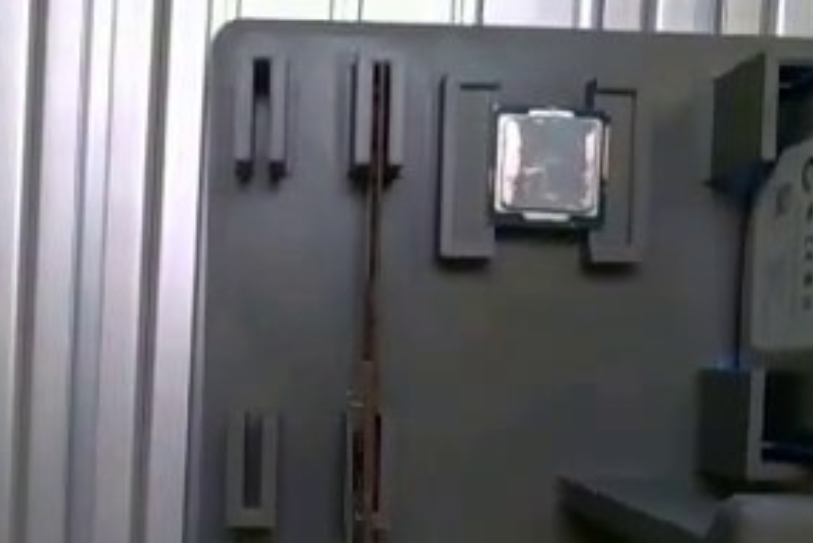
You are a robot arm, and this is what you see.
The square silver chip at [547, 146] is roughly 3.3 cm across.
